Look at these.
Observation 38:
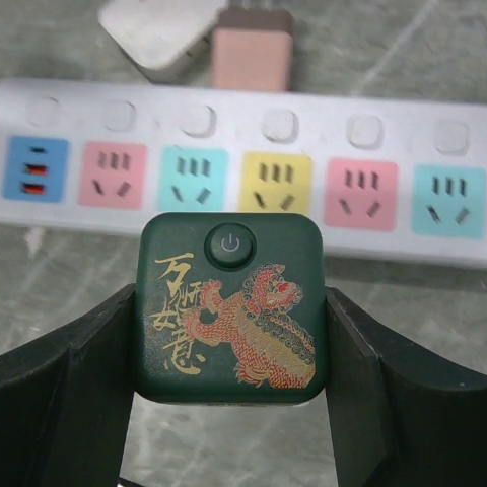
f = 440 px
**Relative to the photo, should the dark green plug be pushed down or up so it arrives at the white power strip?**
Up.

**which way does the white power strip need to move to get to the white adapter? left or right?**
Left.

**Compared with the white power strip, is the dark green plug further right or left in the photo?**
Left.

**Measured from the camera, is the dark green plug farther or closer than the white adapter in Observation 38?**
Closer.

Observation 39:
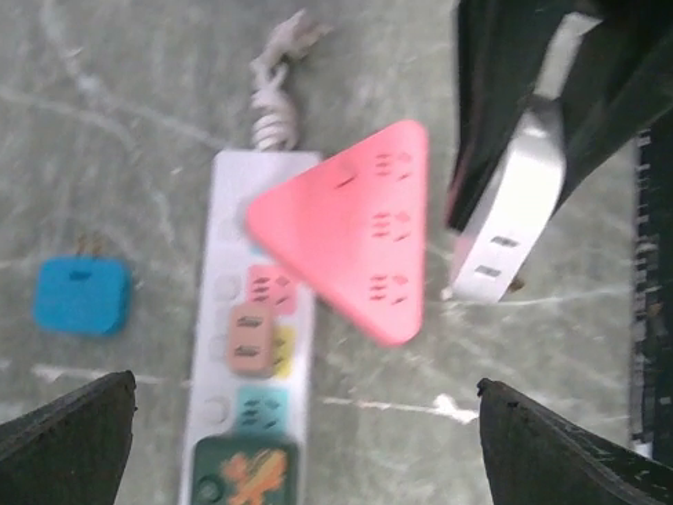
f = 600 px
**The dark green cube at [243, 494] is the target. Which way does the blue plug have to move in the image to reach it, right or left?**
Right.

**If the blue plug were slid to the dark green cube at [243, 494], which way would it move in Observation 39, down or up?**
Down.

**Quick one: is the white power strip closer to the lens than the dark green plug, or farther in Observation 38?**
Farther.

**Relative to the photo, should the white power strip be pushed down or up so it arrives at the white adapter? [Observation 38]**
Up.

